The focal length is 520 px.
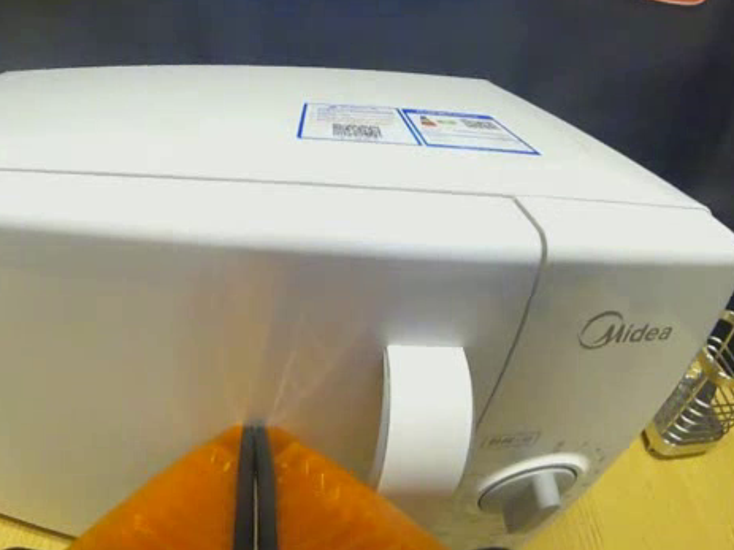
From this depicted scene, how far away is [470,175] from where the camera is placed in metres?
0.141

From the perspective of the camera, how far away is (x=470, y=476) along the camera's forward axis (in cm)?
16.0

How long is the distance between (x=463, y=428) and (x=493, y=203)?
0.200 feet

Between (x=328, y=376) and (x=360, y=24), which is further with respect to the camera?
(x=360, y=24)

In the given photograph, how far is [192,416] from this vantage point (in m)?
0.137

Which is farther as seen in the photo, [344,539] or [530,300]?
[530,300]

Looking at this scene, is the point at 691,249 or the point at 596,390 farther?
the point at 596,390

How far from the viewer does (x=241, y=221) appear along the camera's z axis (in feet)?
0.348

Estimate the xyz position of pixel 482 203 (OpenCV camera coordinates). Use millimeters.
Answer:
(29, -19, 124)

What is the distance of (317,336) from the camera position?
12.1 cm

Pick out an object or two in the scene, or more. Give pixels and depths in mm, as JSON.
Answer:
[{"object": "shut microwave", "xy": [186, 319], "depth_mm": 116}]

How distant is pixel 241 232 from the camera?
0.105 m

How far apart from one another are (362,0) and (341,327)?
1.666 ft

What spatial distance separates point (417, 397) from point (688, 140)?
636mm

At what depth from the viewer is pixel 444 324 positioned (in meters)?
0.120

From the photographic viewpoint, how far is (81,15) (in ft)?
1.504

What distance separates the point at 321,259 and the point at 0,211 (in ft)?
0.252

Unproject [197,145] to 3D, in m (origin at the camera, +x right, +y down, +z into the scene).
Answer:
(-0.050, -0.044, 0.144)
